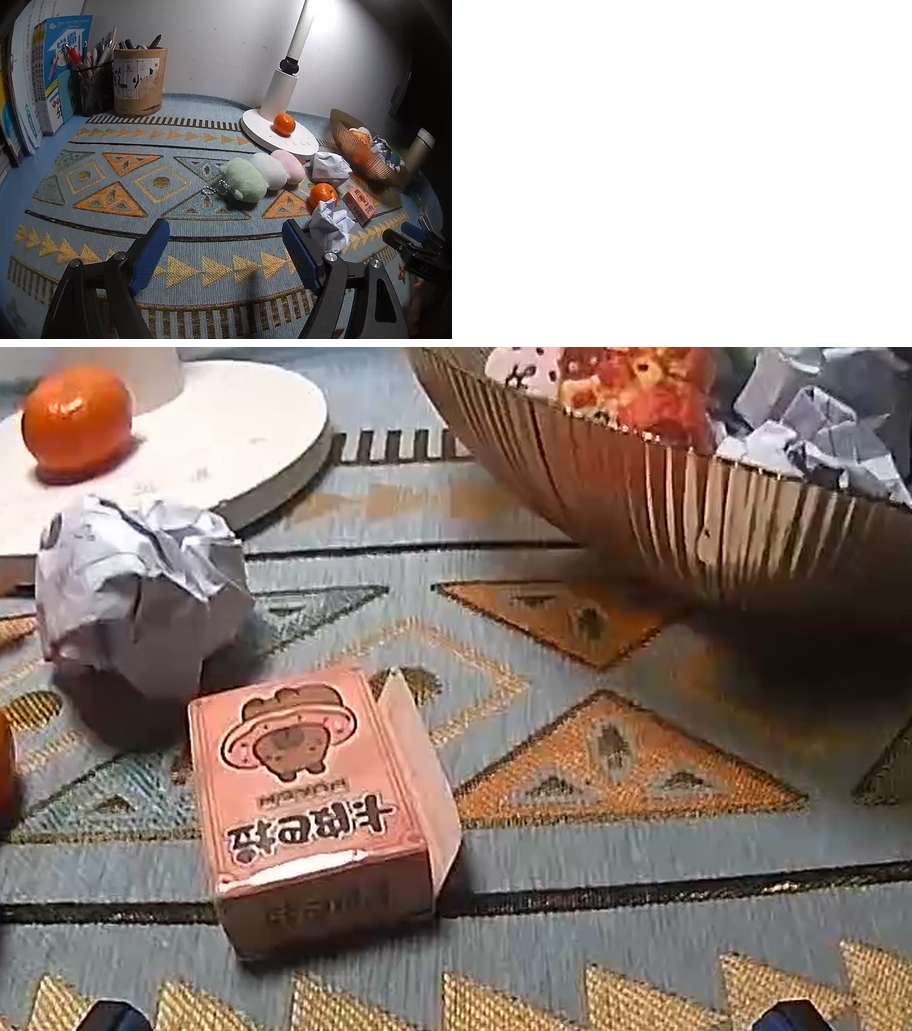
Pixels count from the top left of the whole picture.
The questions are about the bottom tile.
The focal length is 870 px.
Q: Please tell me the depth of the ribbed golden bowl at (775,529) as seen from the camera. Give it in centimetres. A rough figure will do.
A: I'd estimate 15 centimetres.
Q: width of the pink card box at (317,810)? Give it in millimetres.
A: About 48 millimetres.
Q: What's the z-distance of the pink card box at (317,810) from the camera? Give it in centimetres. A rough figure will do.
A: Approximately 16 centimetres.
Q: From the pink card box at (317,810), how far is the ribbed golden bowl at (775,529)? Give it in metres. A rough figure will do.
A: It's about 0.10 metres.
